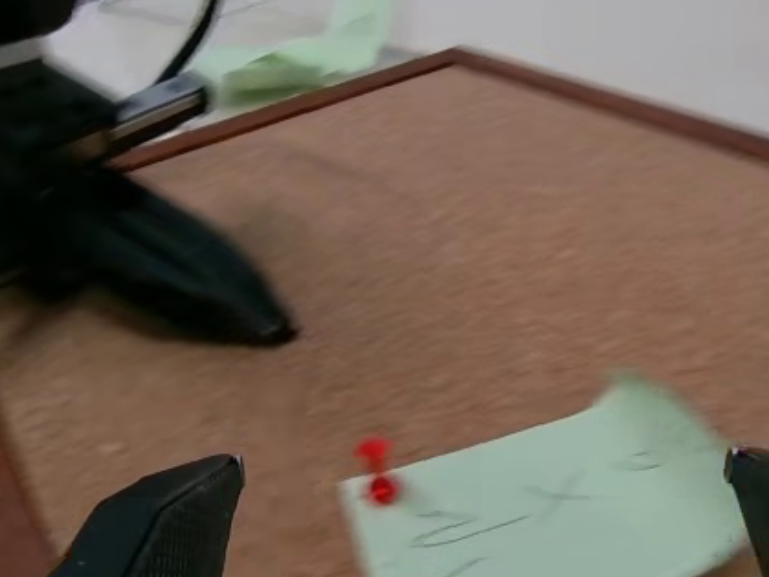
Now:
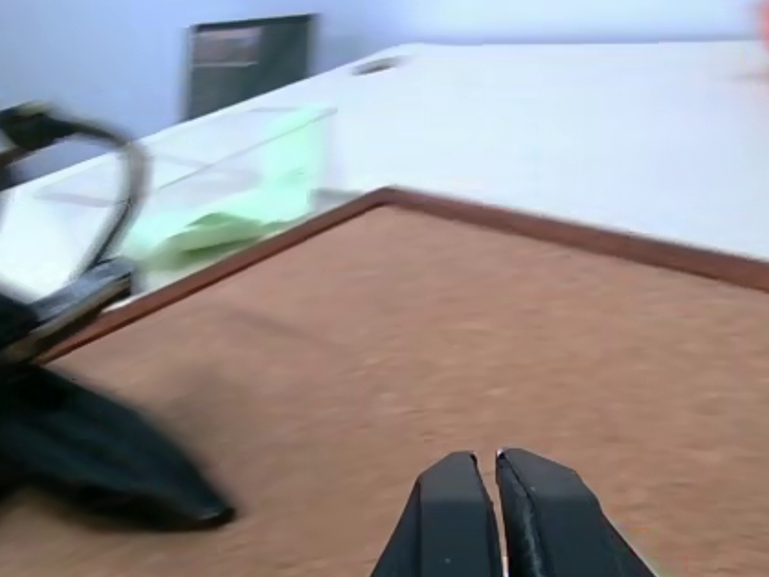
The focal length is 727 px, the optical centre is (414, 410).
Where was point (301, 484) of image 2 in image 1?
[360, 315]
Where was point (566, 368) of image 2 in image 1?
[634, 239]
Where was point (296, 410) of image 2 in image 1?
[357, 249]
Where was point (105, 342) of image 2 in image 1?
[167, 165]
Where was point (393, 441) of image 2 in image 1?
[454, 287]
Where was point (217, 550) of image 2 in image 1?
[274, 365]
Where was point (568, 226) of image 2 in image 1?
[648, 106]
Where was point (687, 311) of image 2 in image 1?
[764, 200]
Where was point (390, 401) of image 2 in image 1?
[452, 250]
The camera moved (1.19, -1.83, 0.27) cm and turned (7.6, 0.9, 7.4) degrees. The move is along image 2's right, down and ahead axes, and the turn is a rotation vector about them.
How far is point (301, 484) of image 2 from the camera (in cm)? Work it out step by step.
In image 1: (360, 315)
Lens distortion: small
With the camera's turn undone = (360, 315) rotated by (-7.6, -0.9, -7.4) degrees = (343, 420)
Shift in y = 420 − 484 = -64 px
Pixels from centre = 420 − 410 = 10 px
Depth = (focal length × move down − pixels from centre × move ahead) / shift = (727 × (-1.83) − 10 × 0.27) / (-64) = (-1330.41 − 2.7) / (-64) = -1333.11 / (-64) = 20.8 cm
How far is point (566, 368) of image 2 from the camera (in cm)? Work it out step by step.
In image 1: (634, 239)
Lens distortion: small
With the camera's turn undone = (634, 239) rotated by (-7.6, -0.9, -7.4) degrees = (599, 313)
Shift in y = 313 − 368 = -55 px
Pixels from centre = 313 − 410 = -97 px
Depth = (focal length × move down − pixels from centre × move ahead) / shift = (727 × (-1.83) − (-97) × 0.27) / (-55) = (-1330.41 − (-26.19)) / (-55) = -1304.22 / (-55) = 23.7 cm
